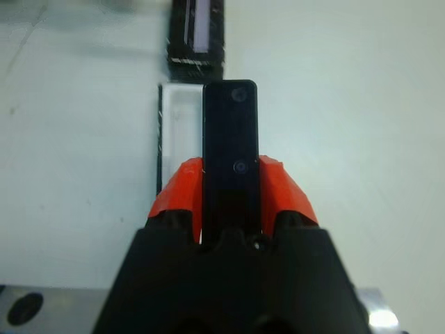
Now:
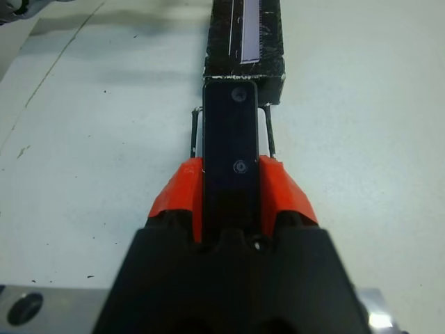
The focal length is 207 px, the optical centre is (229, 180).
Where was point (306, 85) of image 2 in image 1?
[243, 70]
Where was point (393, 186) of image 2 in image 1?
[292, 144]
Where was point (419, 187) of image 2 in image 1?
[307, 144]
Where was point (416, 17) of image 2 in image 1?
[329, 21]
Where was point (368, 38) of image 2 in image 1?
[291, 36]
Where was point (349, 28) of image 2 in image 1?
[278, 26]
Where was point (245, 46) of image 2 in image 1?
[197, 36]
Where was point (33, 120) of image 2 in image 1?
[15, 84]
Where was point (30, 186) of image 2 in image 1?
[23, 140]
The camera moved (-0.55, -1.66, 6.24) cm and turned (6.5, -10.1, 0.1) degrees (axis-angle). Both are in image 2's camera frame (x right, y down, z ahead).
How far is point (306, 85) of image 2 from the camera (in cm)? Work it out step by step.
Match in image 1: (243, 70)
Lens distortion: small
Corrected for the turn = (243, 70) rotated by (-6.5, 10.1, -0.1) degrees = (279, 96)
Shift in x = 279 - 306 = -27 px
Pixels from centre = 279 - 229 = 50 px
Depth = (focal length × move right - pixels from centre × move ahead) / shift = (207 × (-0.55) - 50 × 6.24) / (-27) = (-113.85 - 312) / (-27) = -425.85 / (-27) = 15.8 cm
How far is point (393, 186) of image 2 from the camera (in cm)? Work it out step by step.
Match in image 1: (292, 144)
Lens distortion: small
Corrected for the turn = (292, 144) rotated by (-6.5, 10.1, -0.1) degrees = (333, 166)
Shift in x = 333 - 393 = -60 px
Pixels from centre = 333 - 229 = 104 px
Depth = (focal length × move right - pixels from centre × move ahead) / shift = (207 × (-0.55) - 104 × 6.24) / (-60) = (-113.85 - 648.96) / (-60) = -762.81 / (-60) = 12.7 cm
